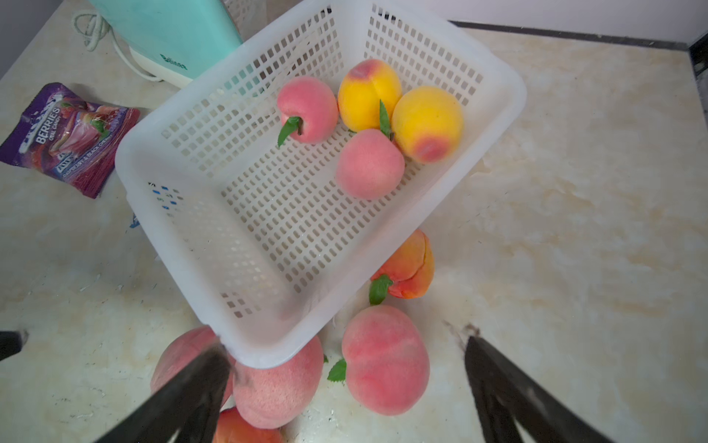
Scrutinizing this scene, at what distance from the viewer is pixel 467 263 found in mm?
297

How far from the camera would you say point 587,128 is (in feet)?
1.115

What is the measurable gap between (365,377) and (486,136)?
0.745ft

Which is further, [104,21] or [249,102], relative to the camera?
[104,21]

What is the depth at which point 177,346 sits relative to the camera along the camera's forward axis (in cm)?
22.6

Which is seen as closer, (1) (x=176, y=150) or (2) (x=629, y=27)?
(1) (x=176, y=150)

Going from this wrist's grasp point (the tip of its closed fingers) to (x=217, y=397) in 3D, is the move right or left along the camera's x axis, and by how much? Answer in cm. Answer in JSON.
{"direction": "left", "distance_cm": 4.7}

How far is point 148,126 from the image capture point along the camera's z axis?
0.256 metres

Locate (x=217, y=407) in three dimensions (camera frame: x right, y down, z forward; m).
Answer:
(-0.047, 0.065, 0.090)

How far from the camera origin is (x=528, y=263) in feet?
0.962

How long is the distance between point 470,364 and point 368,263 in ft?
0.377

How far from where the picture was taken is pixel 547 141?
13.29 inches

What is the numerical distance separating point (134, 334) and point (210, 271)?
17.4 cm

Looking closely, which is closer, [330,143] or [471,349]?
[471,349]

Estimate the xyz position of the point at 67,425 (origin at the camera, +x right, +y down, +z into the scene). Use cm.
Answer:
(-30.1, 21.3, 26.8)

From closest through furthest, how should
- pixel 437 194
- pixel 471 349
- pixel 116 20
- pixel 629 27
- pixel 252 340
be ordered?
pixel 471 349 → pixel 252 340 → pixel 437 194 → pixel 116 20 → pixel 629 27

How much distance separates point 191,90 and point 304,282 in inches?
9.23

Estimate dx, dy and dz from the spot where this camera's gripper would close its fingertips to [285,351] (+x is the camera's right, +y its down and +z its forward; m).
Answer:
(-0.046, 0.045, 0.089)

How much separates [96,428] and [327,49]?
49.5 centimetres

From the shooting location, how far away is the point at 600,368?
25.8 centimetres

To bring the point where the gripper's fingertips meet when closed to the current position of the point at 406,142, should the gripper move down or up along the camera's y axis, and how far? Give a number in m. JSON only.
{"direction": "up", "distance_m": 0.126}

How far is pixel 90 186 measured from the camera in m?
0.343

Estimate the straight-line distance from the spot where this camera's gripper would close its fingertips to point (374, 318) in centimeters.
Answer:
13.8

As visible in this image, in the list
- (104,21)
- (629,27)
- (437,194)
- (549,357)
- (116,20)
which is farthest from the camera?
(629,27)

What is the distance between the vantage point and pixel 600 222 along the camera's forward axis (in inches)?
11.89

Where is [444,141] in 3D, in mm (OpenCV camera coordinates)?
(107, -73, 269)

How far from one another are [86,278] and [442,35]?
0.512 meters
